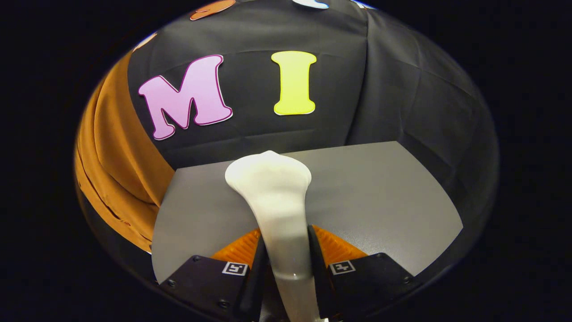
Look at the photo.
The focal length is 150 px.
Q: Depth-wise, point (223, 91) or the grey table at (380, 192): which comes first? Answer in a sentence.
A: For point (223, 91) versus the grey table at (380, 192), closer to the camera is the grey table at (380, 192).
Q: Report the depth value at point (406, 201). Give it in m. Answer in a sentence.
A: The camera is separated from point (406, 201) by 0.168 m.
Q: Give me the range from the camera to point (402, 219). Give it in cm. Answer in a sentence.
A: From the lens, point (402, 219) is about 14.9 cm away.
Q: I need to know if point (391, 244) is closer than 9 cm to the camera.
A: No
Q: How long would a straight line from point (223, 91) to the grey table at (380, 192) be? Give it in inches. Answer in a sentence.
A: As the crow flies, point (223, 91) to the grey table at (380, 192) is 21.8 in.
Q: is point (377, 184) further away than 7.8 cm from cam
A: Yes
